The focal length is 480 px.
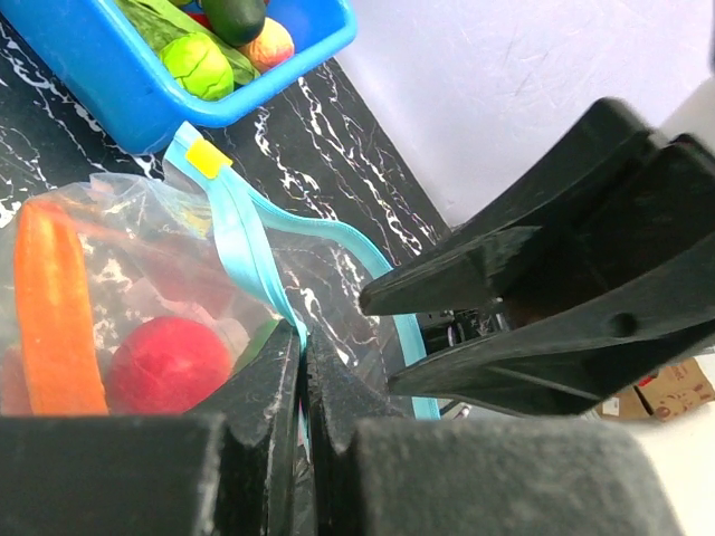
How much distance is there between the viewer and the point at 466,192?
79.2 cm

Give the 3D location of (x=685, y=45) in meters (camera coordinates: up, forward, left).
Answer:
(0.257, 0.594, -0.376)

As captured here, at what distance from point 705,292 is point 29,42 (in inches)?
18.66

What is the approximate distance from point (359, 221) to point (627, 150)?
0.459 m

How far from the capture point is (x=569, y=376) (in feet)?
0.622

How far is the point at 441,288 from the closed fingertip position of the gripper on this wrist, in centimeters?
8.4

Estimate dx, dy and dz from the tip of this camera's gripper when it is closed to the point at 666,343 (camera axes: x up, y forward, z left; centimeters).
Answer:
(-0.5, 2.2, -12.0)

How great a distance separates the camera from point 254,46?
19.77 inches

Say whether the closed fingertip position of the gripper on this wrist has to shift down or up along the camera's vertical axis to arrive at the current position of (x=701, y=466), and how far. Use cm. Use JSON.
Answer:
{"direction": "down", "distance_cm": 86.2}

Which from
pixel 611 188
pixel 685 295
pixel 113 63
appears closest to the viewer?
pixel 685 295

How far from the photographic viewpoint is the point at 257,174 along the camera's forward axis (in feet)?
1.719

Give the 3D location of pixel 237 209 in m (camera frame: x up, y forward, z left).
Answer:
(0.018, 0.144, 0.037)

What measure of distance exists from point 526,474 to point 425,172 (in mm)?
770

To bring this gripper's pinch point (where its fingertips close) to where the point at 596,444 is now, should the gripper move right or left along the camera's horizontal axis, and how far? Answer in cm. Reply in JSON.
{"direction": "right", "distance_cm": 3.4}

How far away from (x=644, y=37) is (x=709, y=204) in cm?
55.0

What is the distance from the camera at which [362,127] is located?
2.323 ft

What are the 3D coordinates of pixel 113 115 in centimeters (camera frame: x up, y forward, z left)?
(12.4, 37.4, 19.8)

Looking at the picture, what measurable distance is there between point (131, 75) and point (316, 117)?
1.087ft

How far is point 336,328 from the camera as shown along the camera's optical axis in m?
0.523

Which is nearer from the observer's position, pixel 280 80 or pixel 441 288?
pixel 441 288

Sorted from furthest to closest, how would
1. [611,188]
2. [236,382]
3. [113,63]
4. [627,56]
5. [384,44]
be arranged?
[384,44] > [627,56] > [113,63] > [611,188] > [236,382]

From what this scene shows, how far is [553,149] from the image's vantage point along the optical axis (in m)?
0.195

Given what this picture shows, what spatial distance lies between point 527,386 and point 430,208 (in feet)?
1.975

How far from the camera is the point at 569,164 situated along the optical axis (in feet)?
0.622

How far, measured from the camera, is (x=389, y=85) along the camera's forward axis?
0.748 metres

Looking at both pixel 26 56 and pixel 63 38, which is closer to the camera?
pixel 63 38

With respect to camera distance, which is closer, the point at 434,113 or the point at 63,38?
the point at 63,38
